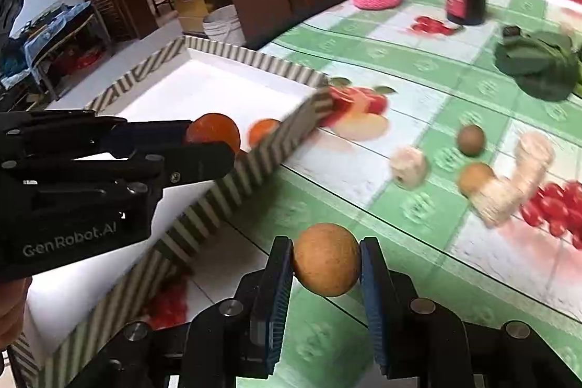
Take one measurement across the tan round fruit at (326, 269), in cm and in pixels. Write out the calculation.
Actual size ≈ 2.7 cm
Edges: (326, 223), (326, 296)
Size in pixels = 296 − 223 = 73 px
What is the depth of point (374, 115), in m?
0.263
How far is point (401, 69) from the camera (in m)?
0.304
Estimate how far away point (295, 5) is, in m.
1.379
